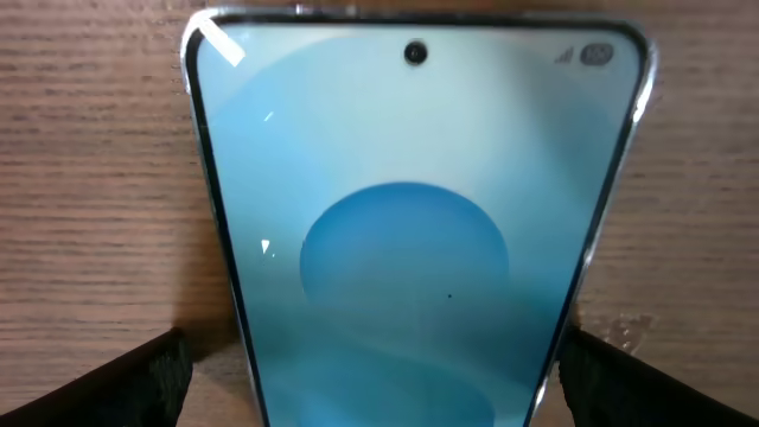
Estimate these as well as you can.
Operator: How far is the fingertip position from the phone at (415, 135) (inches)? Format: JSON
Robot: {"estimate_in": 2.2}
